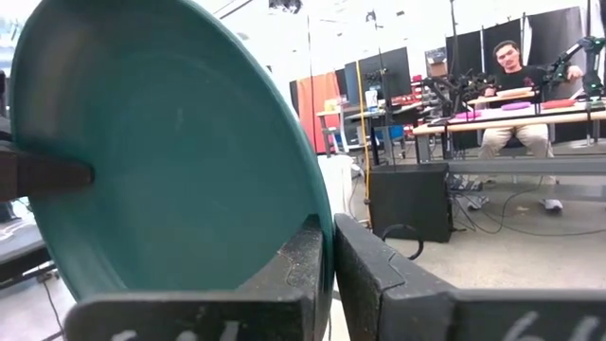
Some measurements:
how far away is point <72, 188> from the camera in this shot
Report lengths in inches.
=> 7.1 inches
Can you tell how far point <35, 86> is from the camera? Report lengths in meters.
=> 0.159 meters
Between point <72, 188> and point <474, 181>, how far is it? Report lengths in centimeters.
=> 306.1 centimeters
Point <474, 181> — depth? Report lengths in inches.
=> 107.4 inches
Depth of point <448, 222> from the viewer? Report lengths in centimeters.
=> 226.4 centimeters
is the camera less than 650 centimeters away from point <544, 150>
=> yes
